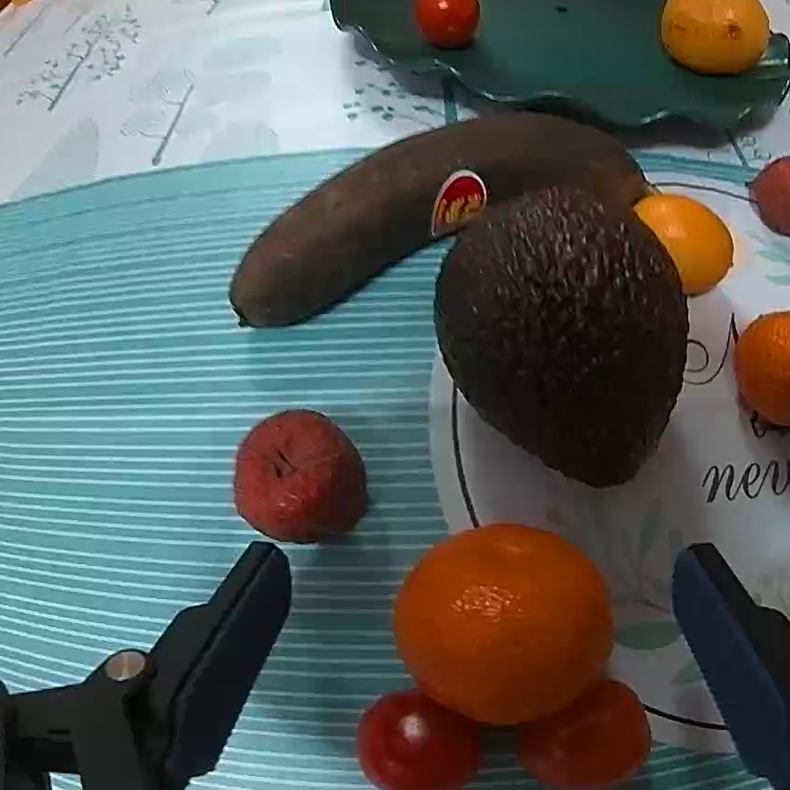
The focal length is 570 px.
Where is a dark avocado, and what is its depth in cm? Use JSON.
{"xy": [562, 310], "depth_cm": 11.2}
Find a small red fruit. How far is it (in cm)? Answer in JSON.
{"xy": [419, 748], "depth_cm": 10.3}
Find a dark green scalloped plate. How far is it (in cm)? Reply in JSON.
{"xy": [572, 1], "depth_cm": 26.2}
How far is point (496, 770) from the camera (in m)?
0.120
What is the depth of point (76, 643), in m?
0.124
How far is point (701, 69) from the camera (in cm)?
23.1
